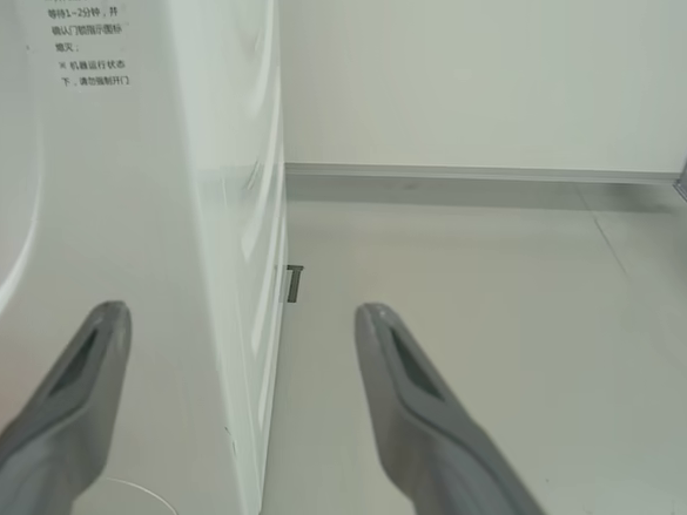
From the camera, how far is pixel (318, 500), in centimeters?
Approx. 50.9 cm
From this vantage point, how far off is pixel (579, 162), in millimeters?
Approx. 870 mm
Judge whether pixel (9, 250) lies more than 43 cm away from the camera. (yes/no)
No
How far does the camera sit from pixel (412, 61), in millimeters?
Approx. 789 mm
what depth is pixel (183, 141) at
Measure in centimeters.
Approx. 24.0 cm
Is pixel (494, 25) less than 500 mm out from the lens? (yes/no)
No
